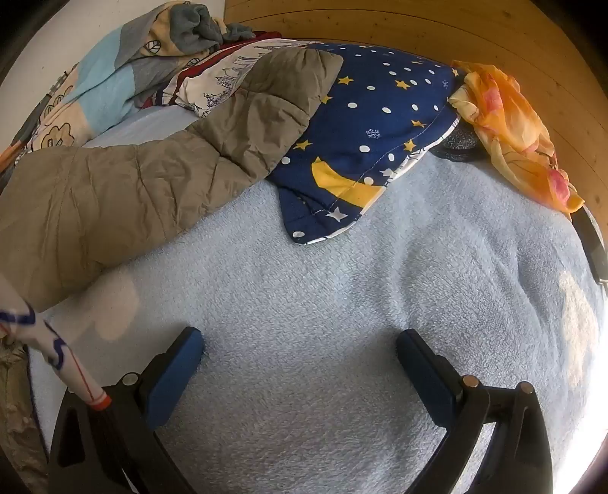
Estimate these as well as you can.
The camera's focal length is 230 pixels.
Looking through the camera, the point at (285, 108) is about 5.9 in away.
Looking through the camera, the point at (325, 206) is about 5.7 in away.
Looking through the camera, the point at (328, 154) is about 6.0 in away.
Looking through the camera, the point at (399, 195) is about 6.1 in away.
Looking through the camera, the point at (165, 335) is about 3.7 in away.
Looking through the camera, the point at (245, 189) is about 6.4 in away.
